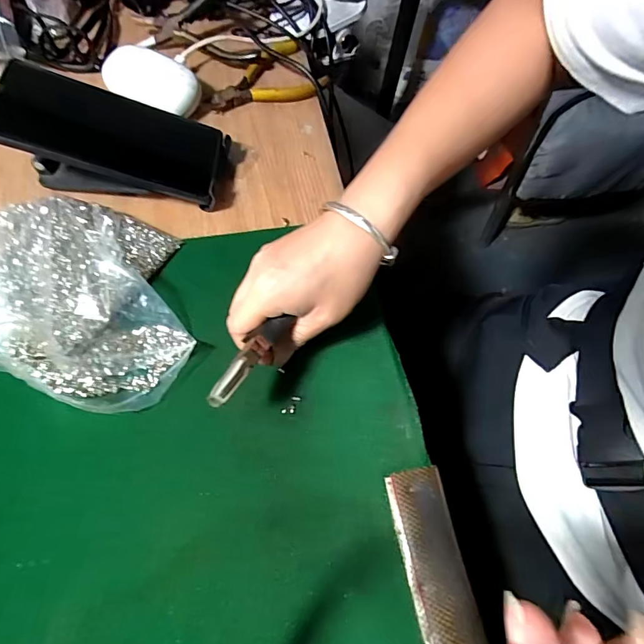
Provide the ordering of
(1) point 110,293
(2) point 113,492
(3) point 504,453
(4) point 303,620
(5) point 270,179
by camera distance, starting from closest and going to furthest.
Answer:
1. (4) point 303,620
2. (2) point 113,492
3. (1) point 110,293
4. (3) point 504,453
5. (5) point 270,179

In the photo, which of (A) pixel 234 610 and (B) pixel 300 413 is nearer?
(A) pixel 234 610

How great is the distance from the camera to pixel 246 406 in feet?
0.95

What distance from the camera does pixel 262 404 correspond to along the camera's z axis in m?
0.29

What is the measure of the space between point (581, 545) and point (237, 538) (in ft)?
0.72

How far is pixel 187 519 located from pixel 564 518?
244mm

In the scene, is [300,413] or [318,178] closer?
[300,413]

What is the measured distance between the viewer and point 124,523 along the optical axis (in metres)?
0.26

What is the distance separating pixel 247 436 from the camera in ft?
0.93

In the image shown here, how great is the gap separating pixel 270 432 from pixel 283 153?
9.87 inches

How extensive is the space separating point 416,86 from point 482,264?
57.3 centimetres

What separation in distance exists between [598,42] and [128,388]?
0.34m

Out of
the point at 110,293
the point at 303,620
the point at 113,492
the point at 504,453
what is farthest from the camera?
the point at 504,453

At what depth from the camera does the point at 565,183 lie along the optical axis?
109.9cm

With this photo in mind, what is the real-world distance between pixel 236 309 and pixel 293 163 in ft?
0.61

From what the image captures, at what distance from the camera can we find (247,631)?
23.6 centimetres

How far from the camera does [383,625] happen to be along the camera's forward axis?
0.24m

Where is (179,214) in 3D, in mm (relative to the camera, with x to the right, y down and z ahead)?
(-121, -90, 355)

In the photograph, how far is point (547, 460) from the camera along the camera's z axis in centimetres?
31.4

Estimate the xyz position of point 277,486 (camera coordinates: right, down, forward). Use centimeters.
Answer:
(-2.9, 10.4, 27.3)

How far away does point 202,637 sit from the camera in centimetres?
23.1

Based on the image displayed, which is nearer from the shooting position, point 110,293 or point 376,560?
point 376,560

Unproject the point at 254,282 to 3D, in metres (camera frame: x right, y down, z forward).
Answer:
(-0.041, -0.023, 0.251)
